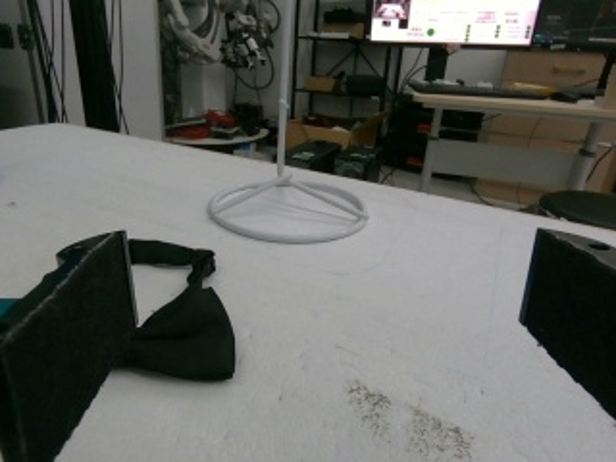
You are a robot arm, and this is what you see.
Given pixel column 253, row 104 and pixel column 289, row 251, return the one closer to the camera.
=> pixel column 289, row 251
Estimate the distance between the camera and pixel column 384, row 385.
=> roughly 18.6 centimeters
Find the depth of pixel column 287, row 272.
=> roughly 27.0 centimeters
Tell me how far into the scene pixel column 335, row 112 sits, measured from the camera.
=> roughly 324.8 centimeters
Estimate depth: pixel column 14, row 145.
=> roughly 51.5 centimeters
Depth reading at pixel column 322, row 99?
=> roughly 325.8 centimeters
